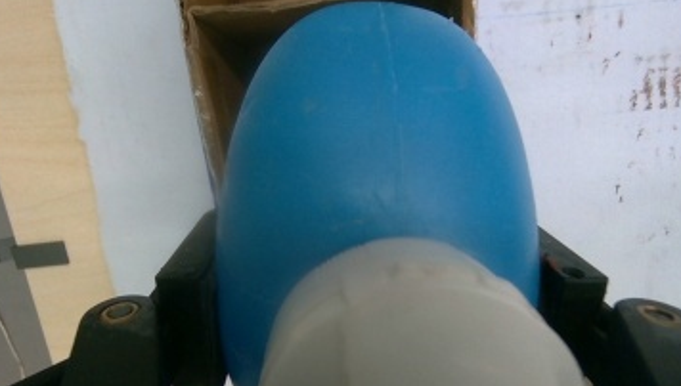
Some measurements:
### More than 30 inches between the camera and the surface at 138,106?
No.

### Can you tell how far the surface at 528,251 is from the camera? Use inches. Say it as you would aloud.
Three inches.

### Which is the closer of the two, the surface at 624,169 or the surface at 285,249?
The surface at 285,249.

